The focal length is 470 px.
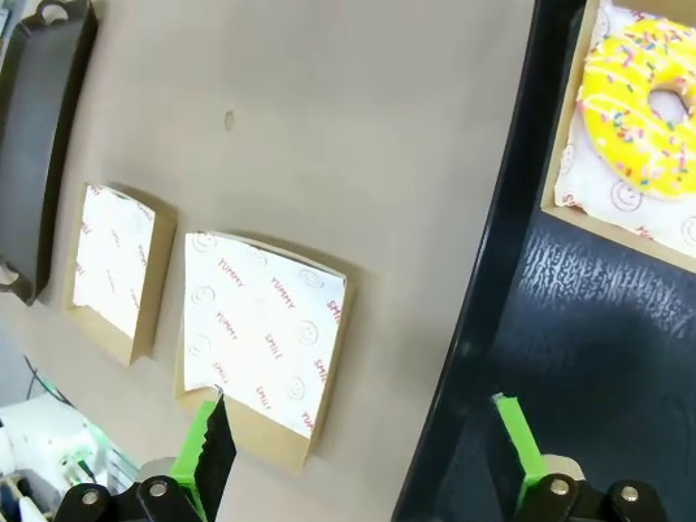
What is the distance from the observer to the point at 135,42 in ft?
1.40

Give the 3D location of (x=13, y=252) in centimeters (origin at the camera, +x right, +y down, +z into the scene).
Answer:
(-48.7, -1.8, 56.6)

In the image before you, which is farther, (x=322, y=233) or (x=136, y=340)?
(x=136, y=340)

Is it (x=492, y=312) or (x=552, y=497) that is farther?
(x=492, y=312)

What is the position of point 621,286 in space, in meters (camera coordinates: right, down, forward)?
(0.150, 0.013, 0.228)

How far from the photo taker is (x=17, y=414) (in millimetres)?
615

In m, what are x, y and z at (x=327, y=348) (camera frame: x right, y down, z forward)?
(-0.014, 0.060, 0.320)

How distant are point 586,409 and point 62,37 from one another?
70.6 cm

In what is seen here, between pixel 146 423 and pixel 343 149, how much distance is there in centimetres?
32.9

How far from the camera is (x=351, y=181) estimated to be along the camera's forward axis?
311mm

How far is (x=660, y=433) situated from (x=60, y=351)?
0.61m

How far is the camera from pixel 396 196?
29.6 cm

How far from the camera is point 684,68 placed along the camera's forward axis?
0.18 meters

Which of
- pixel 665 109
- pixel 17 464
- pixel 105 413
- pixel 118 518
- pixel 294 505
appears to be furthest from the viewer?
pixel 17 464

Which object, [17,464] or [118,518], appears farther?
[17,464]

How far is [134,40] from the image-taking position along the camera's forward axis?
0.43 m

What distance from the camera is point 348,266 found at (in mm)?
313

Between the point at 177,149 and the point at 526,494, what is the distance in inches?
15.10

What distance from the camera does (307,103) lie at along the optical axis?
0.33 meters

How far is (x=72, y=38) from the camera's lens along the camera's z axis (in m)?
0.49

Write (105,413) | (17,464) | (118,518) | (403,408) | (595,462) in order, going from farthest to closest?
1. (17,464)
2. (105,413)
3. (403,408)
4. (595,462)
5. (118,518)

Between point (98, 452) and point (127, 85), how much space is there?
0.60 m

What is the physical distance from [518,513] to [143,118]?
44.7 cm
